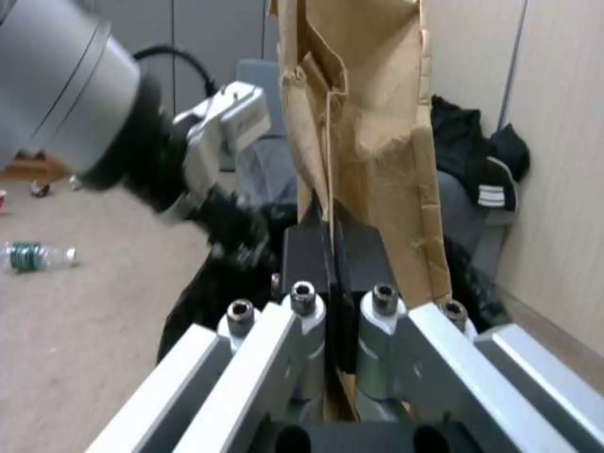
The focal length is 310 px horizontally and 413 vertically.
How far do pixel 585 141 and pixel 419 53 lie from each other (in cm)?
95.5

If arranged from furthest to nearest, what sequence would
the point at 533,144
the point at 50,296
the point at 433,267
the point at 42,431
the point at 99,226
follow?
the point at 99,226 > the point at 533,144 > the point at 50,296 > the point at 42,431 > the point at 433,267

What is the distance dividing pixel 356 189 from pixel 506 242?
3.590ft

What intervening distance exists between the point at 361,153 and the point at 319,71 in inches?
1.40

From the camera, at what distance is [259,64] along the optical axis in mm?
1755

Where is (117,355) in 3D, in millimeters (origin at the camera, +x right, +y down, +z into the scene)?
(-387, 201, 632)

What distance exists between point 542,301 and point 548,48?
0.560 m

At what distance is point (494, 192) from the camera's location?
0.900 m

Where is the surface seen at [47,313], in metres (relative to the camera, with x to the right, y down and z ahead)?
(-0.612, 0.156, 0.724)

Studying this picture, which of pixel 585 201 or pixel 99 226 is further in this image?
pixel 99 226

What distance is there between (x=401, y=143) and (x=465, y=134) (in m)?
1.067

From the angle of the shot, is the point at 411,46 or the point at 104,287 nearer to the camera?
the point at 411,46

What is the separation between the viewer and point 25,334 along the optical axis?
2.166 ft

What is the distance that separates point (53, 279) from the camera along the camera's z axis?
0.849 metres

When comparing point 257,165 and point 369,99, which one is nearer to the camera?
point 369,99

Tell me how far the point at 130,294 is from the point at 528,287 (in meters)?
1.181

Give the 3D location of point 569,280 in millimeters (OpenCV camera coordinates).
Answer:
(736, 112, 847)

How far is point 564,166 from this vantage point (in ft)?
2.803

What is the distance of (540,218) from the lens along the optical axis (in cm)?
91.8

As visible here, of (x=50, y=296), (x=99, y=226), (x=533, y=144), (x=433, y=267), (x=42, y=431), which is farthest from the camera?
(x=99, y=226)

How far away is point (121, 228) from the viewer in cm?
118.4

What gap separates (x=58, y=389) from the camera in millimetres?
551

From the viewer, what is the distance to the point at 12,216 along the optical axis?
47.47 inches
